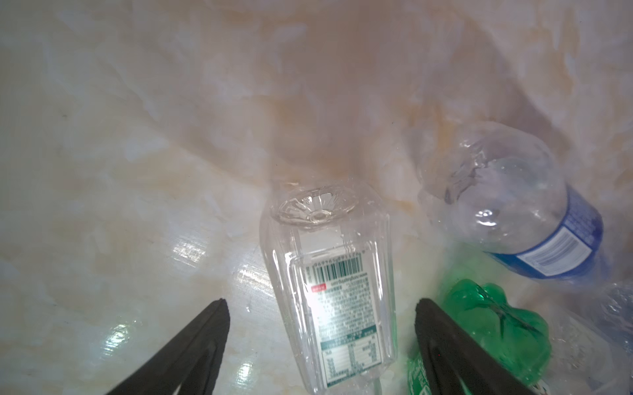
<question>Which direction in the picture, right or left, would the Pocari Sweat bottle near (x=511, y=209) travel if it were pushed directly away from the gripper?
(A) right
(B) left</question>
<answer>(A)</answer>
<question>Which thirds line would the Pocari Sweat bottle near (x=511, y=209) have to cross the centre of the frame to reach: left or right?
(A) right
(B) left</question>
<answer>(B)</answer>
